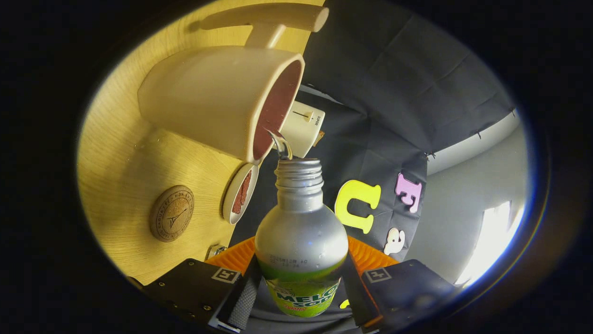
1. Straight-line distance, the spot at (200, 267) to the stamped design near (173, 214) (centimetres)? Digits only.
12.2
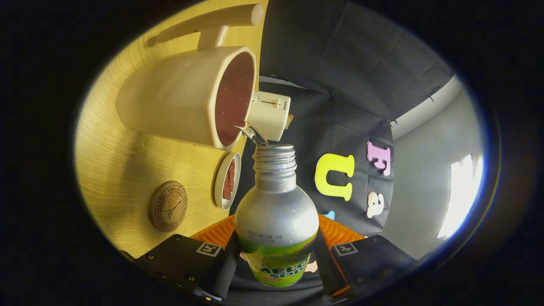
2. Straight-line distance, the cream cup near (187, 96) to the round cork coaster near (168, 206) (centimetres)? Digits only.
17.8
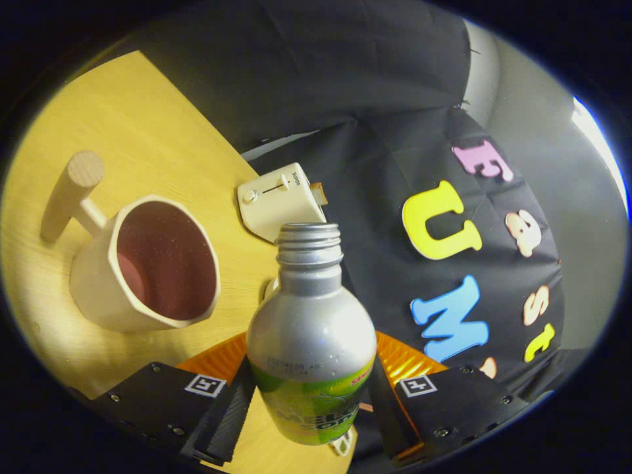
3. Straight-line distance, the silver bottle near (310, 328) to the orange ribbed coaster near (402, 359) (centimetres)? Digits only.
5.8
